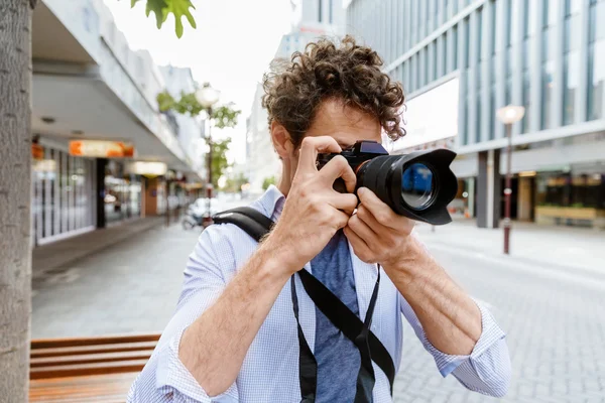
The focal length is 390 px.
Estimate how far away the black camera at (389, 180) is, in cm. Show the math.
Endpoints: (317, 169), (457, 184)
Physical size: about 31.5 cm
Size in pixels = sqrt((457 - 317)^2 + (184 - 169)^2) = 141 px
Distance = focal length * physical size / size in pixels = 390 * 31.5 / 141 = 87.1 cm
